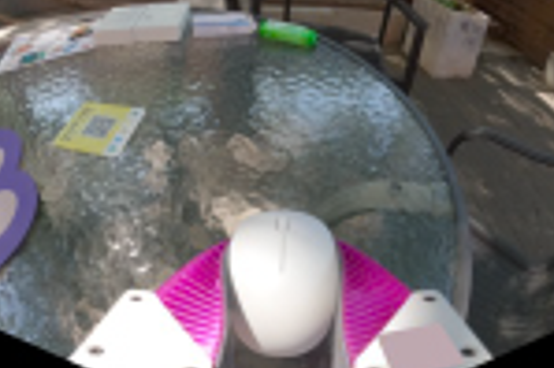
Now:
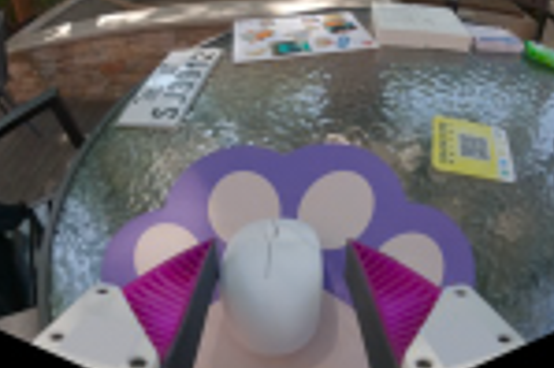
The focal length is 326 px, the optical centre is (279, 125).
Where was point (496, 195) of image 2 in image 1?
[88, 167]
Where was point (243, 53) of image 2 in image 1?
[3, 66]
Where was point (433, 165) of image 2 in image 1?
[53, 142]
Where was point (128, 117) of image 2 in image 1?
out of view
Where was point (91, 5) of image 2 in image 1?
out of view
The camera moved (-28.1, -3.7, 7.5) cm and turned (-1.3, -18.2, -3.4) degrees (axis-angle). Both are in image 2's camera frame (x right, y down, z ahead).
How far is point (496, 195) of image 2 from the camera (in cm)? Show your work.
Same point in image 1: (88, 167)
Lens distortion: too large to triangulate
Depth by eye ≈ 23.7 cm
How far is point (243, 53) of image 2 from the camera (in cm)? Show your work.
Same point in image 1: (3, 66)
Lens distortion: too large to triangulate
Depth by eye ≈ 46.0 cm
